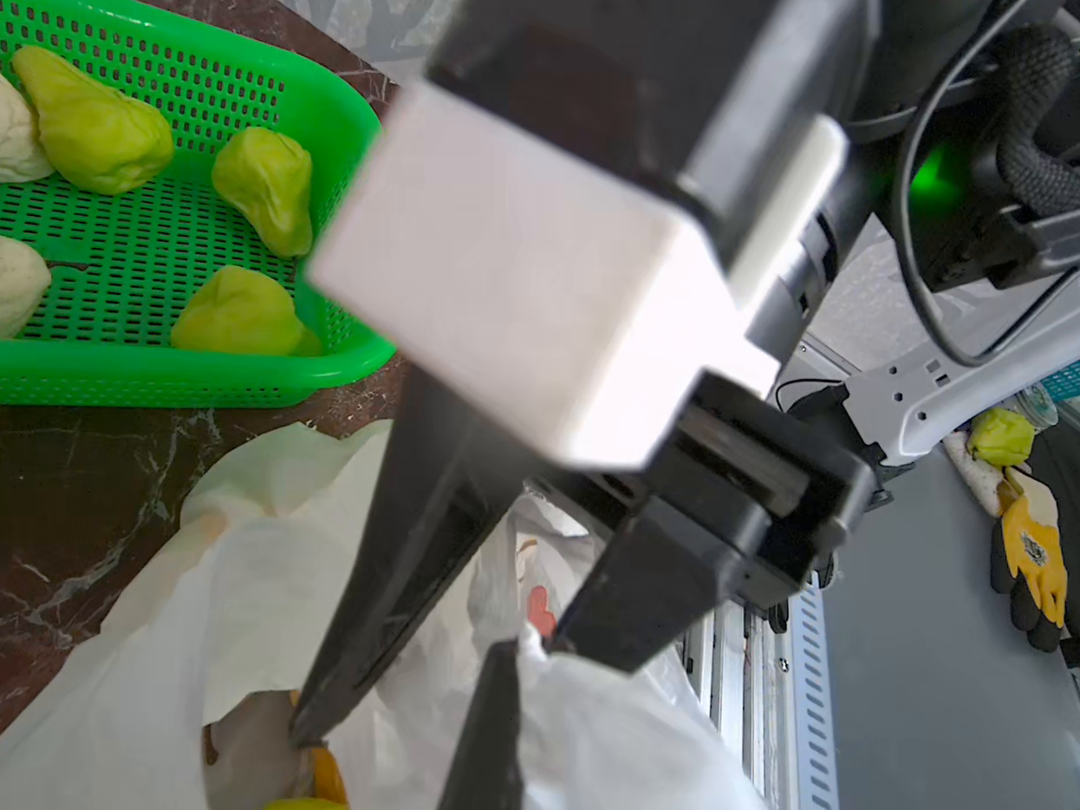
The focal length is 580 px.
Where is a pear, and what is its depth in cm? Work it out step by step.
Position in the image: (106, 139)
Endpoints: (58, 171), (105, 85)
Apparent size = sqrt((105 - 58)^2 + (171 - 85)^2) = 98 px
Real size: about 5.9 cm
Distance = focal length * real size / apparent size = 580 * 5.9 / 98 = 34.9 cm
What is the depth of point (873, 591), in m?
0.577
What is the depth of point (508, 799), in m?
0.063
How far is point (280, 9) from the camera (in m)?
0.630
